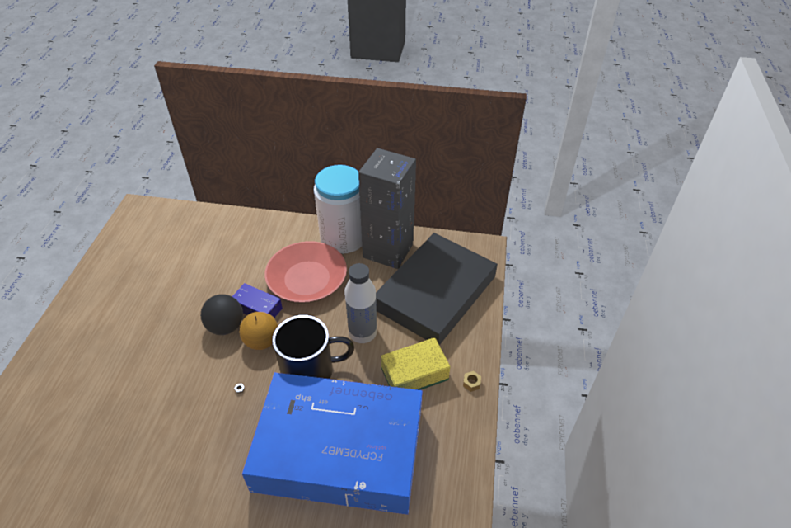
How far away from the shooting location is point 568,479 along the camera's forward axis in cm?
163.2

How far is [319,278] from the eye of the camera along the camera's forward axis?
1.086 m

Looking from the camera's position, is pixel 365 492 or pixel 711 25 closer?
pixel 365 492

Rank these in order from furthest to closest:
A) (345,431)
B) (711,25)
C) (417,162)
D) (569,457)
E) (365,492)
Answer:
1. (711,25)
2. (569,457)
3. (417,162)
4. (345,431)
5. (365,492)

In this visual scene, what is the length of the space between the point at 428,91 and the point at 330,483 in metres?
0.804

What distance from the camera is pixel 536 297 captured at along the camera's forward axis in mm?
2108

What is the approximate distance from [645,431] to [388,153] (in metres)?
0.655

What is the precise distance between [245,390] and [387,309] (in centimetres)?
25.9

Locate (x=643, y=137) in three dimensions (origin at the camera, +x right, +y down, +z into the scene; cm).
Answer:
(110.8, -56.6, 273.6)

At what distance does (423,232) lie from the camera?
117.1 centimetres

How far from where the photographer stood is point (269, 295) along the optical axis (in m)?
1.029

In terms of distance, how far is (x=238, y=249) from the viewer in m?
1.139

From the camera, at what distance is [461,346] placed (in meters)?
0.993

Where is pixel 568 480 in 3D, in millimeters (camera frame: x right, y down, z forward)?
(463, 580, 1641)

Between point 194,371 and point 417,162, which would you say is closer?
point 194,371

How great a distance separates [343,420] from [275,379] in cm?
12.0

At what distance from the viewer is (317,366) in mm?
896
